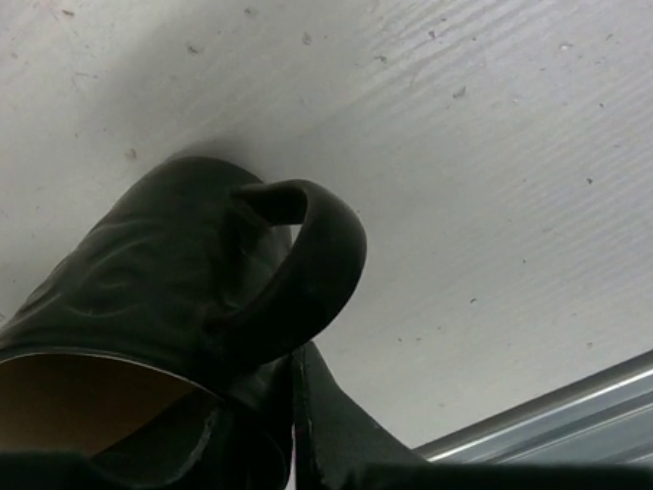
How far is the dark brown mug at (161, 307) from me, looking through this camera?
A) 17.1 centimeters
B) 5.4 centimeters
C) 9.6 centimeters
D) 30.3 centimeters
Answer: C
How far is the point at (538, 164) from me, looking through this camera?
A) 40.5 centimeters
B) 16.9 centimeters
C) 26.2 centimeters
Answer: B
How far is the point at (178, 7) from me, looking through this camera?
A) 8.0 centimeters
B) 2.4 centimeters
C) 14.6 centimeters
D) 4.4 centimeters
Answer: C
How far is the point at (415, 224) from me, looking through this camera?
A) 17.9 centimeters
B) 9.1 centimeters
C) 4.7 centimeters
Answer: A
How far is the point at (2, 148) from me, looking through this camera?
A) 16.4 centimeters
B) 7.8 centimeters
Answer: A
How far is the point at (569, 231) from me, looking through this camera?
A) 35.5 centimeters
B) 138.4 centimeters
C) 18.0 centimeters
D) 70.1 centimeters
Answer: C
